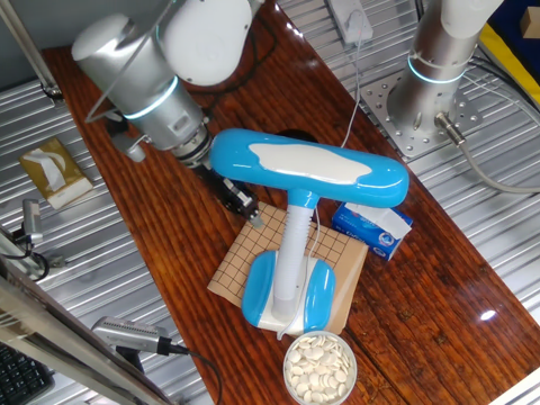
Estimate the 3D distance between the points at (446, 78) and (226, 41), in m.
0.57
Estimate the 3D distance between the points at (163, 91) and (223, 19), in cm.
18.0
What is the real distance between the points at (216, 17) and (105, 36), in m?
0.17
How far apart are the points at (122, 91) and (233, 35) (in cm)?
20.1
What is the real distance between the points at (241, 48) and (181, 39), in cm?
7.7
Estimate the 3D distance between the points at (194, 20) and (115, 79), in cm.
17.4
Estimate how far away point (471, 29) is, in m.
0.95
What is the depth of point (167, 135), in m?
0.79
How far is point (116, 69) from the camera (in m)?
0.72
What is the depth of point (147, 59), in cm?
71.5
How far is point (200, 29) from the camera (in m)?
0.63
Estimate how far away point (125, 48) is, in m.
0.70
